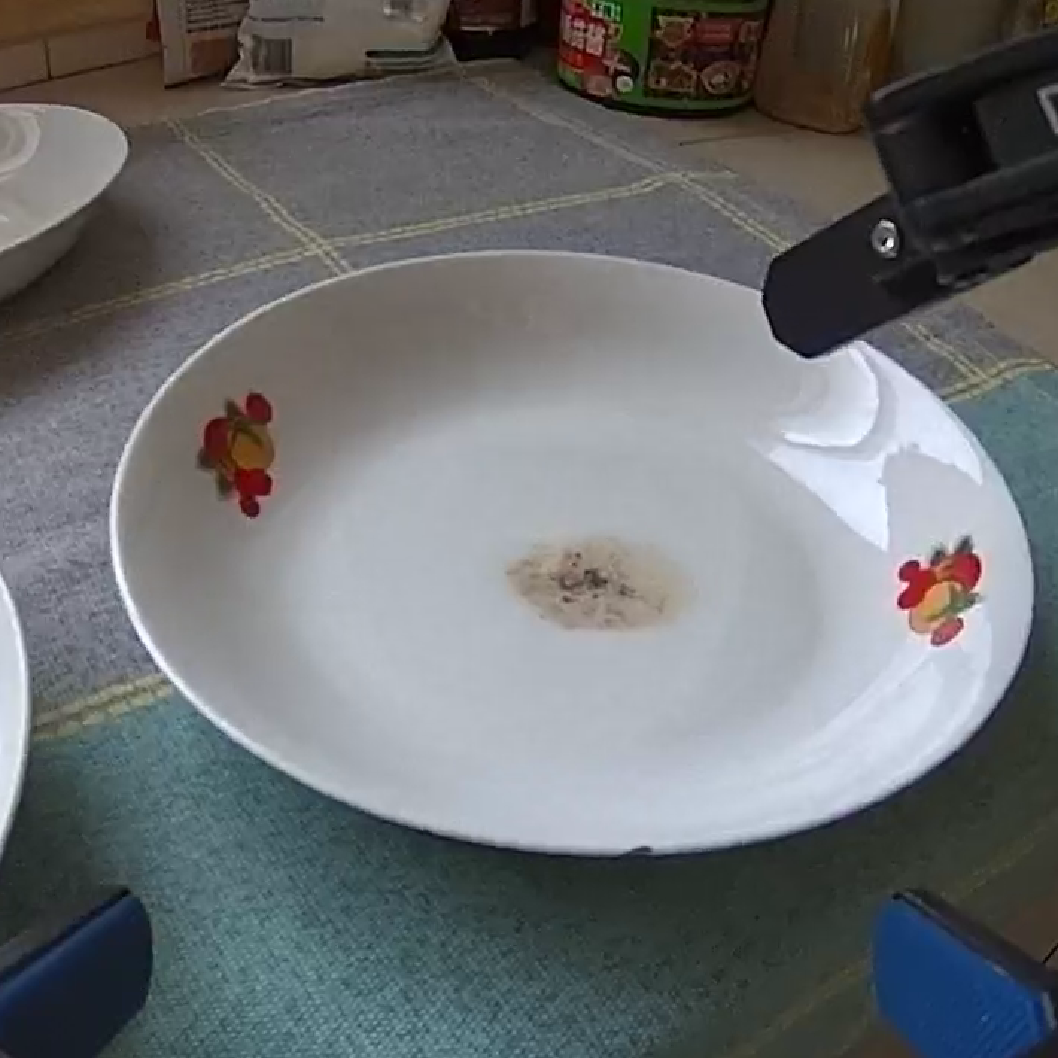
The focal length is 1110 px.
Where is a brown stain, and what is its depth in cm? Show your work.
Location: (581, 584)
Edges: (510, 584), (686, 584)
Apparent size = 686 - 510 = 176 px
Real size ≈ 3.7 cm
Distance = focal length · real size / apparent size = 1110 · 3.7 / 176 = 23.3 cm
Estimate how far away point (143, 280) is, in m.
0.327
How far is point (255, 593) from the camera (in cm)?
21.4
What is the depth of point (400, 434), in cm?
25.9
